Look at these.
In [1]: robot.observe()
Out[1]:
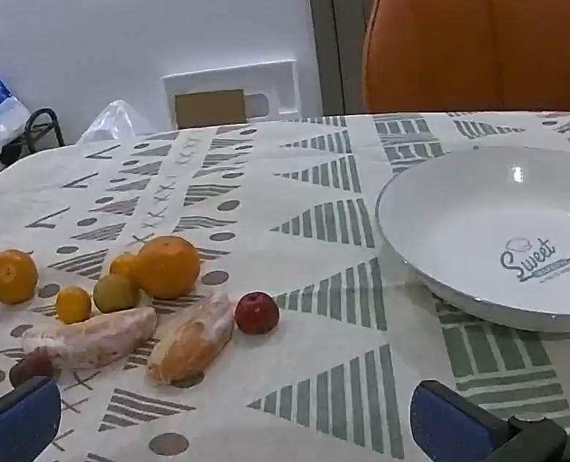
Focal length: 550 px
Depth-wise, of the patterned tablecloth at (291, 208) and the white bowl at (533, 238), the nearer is the white bowl.
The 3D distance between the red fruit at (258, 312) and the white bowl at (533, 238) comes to 19.9 centimeters.
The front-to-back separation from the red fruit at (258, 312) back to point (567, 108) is 49.9 centimeters.
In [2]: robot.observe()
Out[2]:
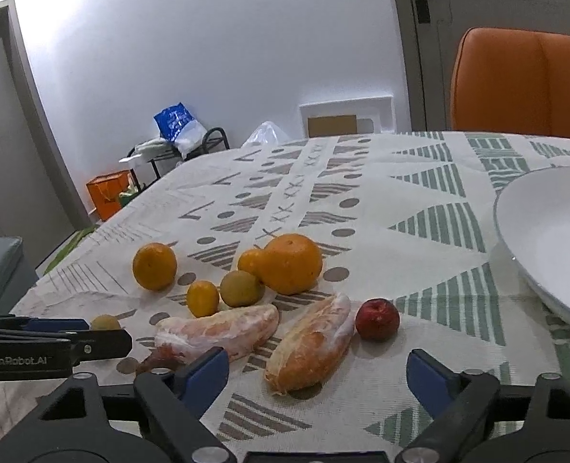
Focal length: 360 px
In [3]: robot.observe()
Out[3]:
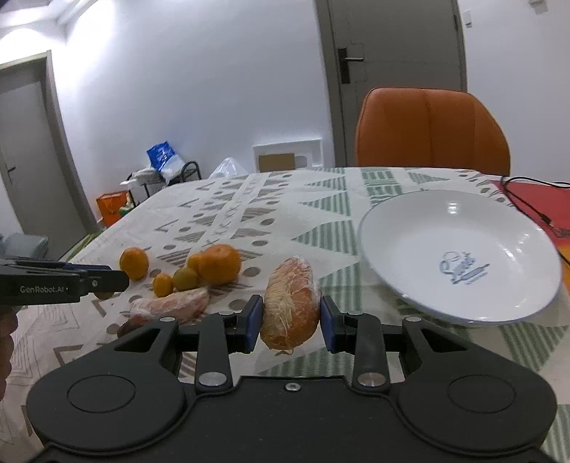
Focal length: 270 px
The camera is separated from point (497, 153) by 57.0 centimeters.
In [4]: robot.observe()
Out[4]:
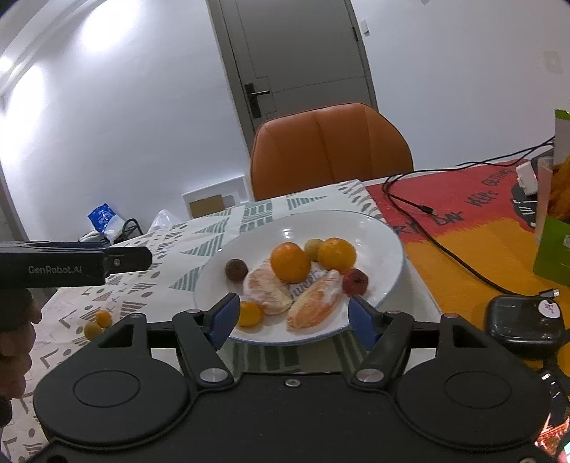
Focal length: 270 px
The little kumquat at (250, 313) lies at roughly 22.6 centimeters from the camera.
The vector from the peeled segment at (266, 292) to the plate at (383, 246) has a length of 12.2 centimeters.
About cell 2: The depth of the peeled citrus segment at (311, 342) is 17.9 centimeters.
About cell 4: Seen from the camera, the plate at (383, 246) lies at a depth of 25.2 centimeters.
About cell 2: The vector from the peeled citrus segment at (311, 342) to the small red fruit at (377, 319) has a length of 3.9 centimeters.
